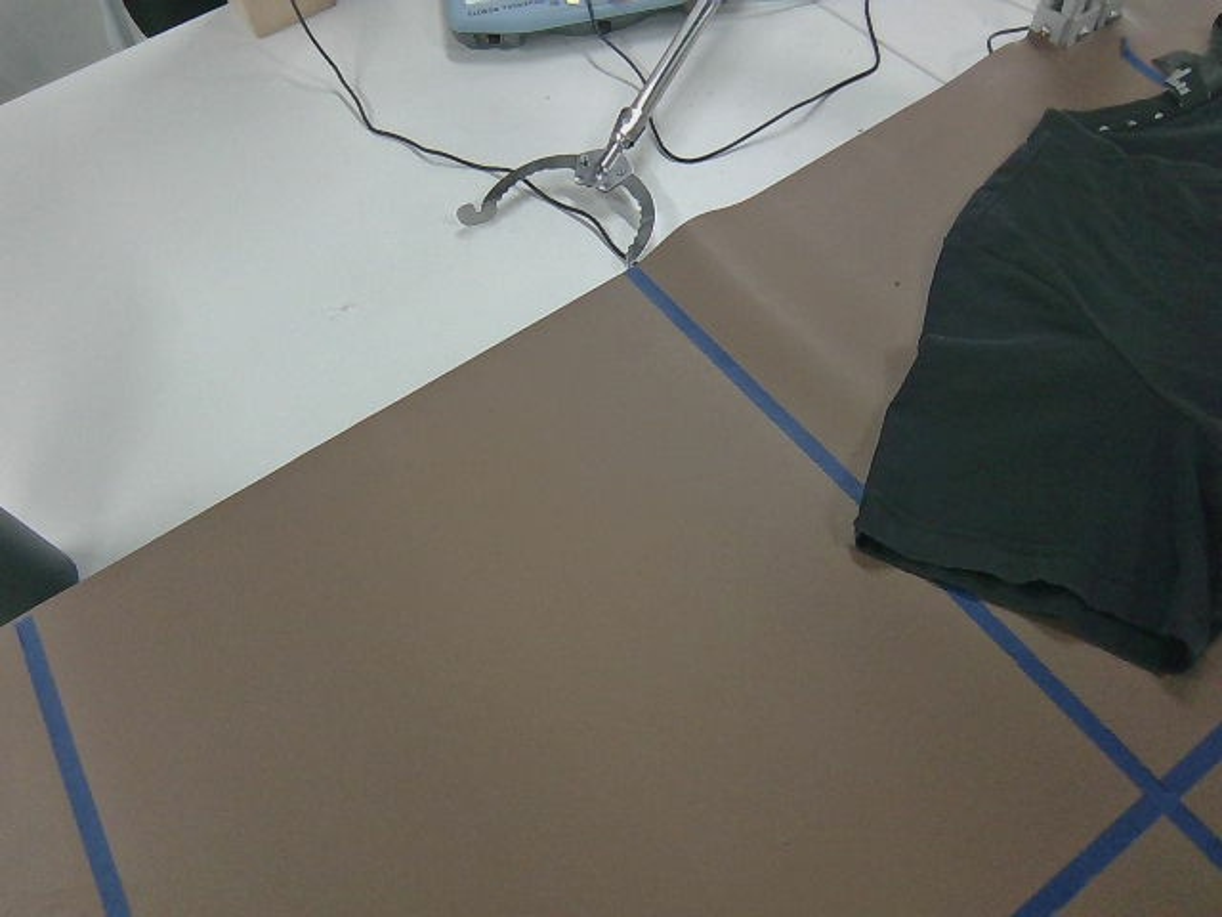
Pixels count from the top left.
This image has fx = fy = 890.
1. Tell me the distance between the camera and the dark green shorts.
47.6 cm
